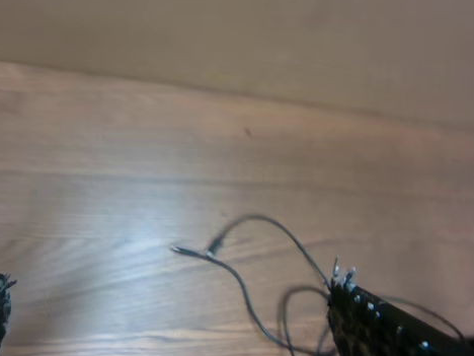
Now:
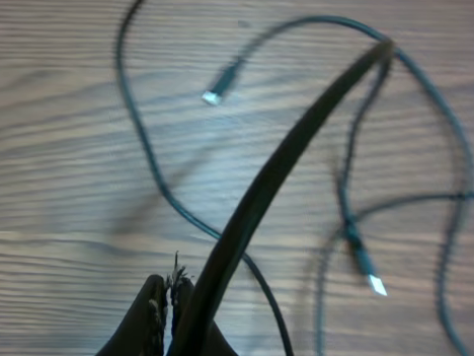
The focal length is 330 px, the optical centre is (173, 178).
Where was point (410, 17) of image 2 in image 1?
[294, 211]
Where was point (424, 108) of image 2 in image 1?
[304, 254]
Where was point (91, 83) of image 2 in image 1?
[152, 246]
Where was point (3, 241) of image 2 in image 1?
[106, 340]
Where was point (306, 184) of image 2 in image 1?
[257, 295]
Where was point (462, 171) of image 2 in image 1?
[323, 285]
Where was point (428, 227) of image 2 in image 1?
[312, 314]
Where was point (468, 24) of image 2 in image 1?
[316, 215]
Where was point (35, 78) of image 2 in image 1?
[123, 243]
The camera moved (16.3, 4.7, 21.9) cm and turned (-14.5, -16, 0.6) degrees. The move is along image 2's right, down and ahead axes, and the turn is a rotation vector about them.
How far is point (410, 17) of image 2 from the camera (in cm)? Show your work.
Match in image 1: (294, 211)
Lens distortion: small
Corrected for the turn = (294, 211) rotated by (14.5, 16, -0.6) degrees = (416, 123)
Parallax in y = 123 − 17 = 106 px
Pixels from centre = 123 − 178 = -55 px
Depth = (focal length × move down − pixels from centre × move ahead) / parallax = (330 × 4.7 − (-55) × 21.9) / 106 = (1551 − (-1204.5)) / 106 = 2755.5 / 106 = 26.0 cm
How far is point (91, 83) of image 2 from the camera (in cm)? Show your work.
Match in image 1: (152, 246)
Lens distortion: small
Corrected for the turn = (152, 246) rotated by (14.5, 16, -0.6) degrees = (246, 161)
Parallax in x = 246 − 91 = 155 px
Pixels from centre = 246 − 173 = 73 px
Depth = (focal length × move right − pixels from centre × move ahead) / parallax = (330 × 16.3 − 73 × 21.9) / 155 = (5379 − 1598.7) / 155 = 3780.3 / 155 = 24.4 cm
